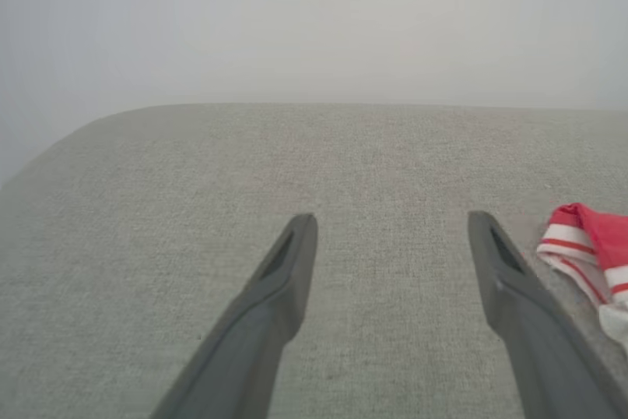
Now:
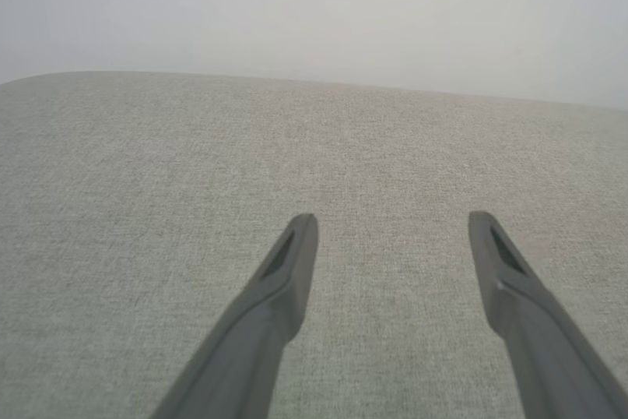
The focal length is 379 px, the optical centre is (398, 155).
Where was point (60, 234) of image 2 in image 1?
[168, 265]
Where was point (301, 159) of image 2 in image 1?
[381, 186]
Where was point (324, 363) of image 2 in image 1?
[431, 399]
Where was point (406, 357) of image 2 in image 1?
[514, 394]
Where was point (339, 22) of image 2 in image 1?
[397, 43]
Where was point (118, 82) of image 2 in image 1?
[201, 115]
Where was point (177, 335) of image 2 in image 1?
[286, 367]
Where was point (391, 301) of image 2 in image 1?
[490, 334]
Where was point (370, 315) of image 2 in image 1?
[471, 349]
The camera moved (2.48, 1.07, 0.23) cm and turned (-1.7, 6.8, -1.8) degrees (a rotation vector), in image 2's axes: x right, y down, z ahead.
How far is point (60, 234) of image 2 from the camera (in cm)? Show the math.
Same point in image 1: (168, 265)
Lens distortion: too large to triangulate
Depth ~ 20.7 cm
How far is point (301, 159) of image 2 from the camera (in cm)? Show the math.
Same point in image 1: (381, 186)
Lens distortion: small
Corrected for the turn = (381, 186) rotated by (1.7, -6.8, 1.8) degrees = (335, 174)
Disparity in x = 335 - 301 = 34 px
Pixels from centre = 335 - 398 = -63 px
Depth = (focal length * move right - pixels from centre * move ahead) / disparity = (379 * 2.48 - (-63) * 0.23) / 34 = (939.92 - (-14.49)) / 34 = 954.41 / 34 = 28.1 cm
